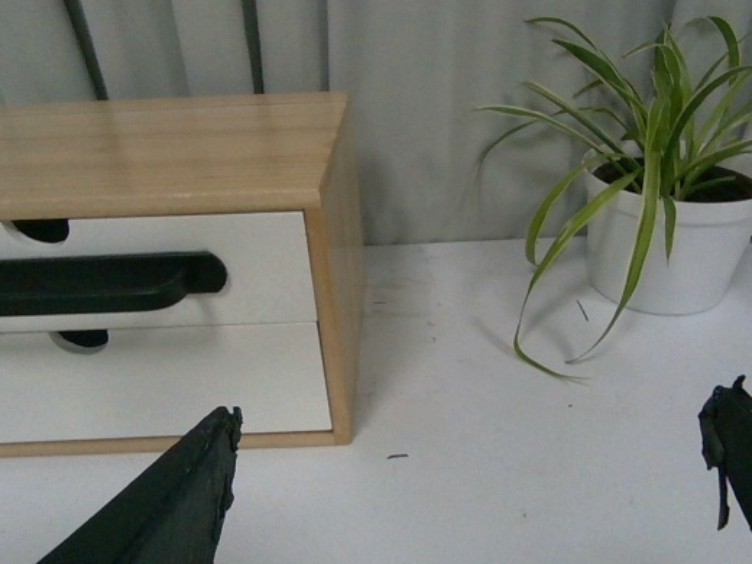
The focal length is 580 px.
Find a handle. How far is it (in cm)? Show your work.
Pixel: (75, 285)
Edges: (80, 257), (83, 313)
Span in pixels = √((83 − 80)² + (313 − 257)²) = 56 px
Real span ≈ 3.6 cm
Depth = focal length × real span ÷ span in pixels = 580 × 3.6 ÷ 56 = 37.3 cm
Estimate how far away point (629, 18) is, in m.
0.588
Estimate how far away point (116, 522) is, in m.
0.072
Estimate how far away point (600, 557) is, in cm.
35.7
